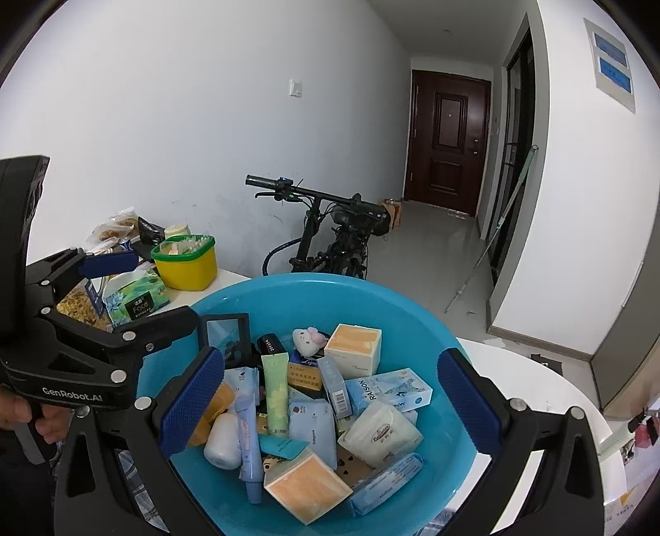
Input: What distance is the surface at 260,250 from the camera at? Roughly is fine.
Output: 48 inches
Input: In this picture, how far from the camera is the white bottle? Roughly is fine.
Output: 8 inches
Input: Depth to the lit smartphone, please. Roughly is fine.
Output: no lit smartphone in view
Input: Tell me the distance from the viewpoint to the surface at 264,97. Roughly is fine.
Output: 35 inches
Input: How far are the surface at 226,293 and the little plush toy seen at 307,337 from each other? Roughly is fine.
Output: 5 inches
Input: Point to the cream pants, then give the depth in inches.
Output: not visible
Input: How far off is the lilac tube from whoever took this picture? Roughly is fine.
Output: 8 inches
